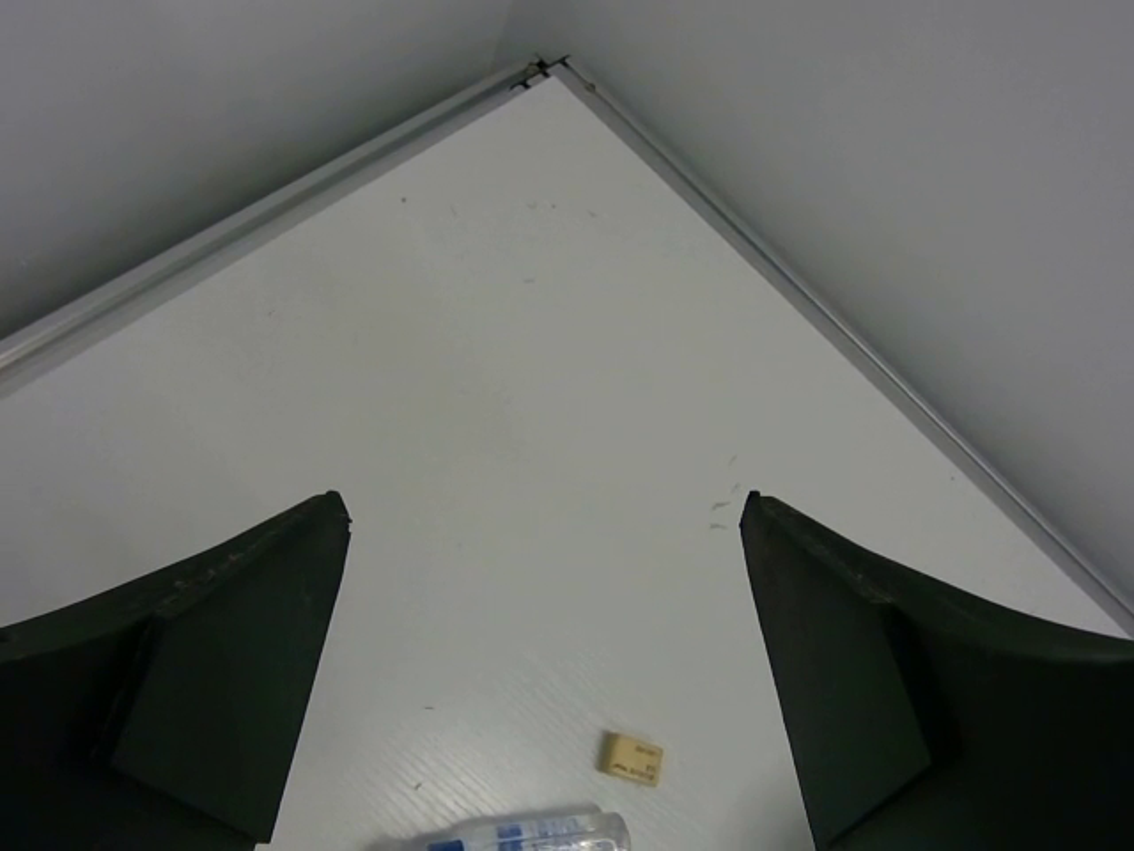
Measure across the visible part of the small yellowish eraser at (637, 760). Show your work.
Actual span ≈ 3.5 cm
Opposite edges: (603, 750), (659, 767)
Span in the image = √((659 - 603)² + (767 - 750)²) = 59 px
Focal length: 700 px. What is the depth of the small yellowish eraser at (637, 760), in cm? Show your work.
Distance from the camera = focal length · actual span / span in the image = 700 · 3.5 / 59 = 41.5 cm
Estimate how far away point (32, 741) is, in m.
0.06
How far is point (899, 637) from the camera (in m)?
0.08
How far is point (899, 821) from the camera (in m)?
0.08
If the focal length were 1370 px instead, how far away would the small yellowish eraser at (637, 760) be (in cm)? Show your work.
Distance from the camera = focal length · actual span / span in the image = 1370 · 3.5 / 59 = 81.3 cm
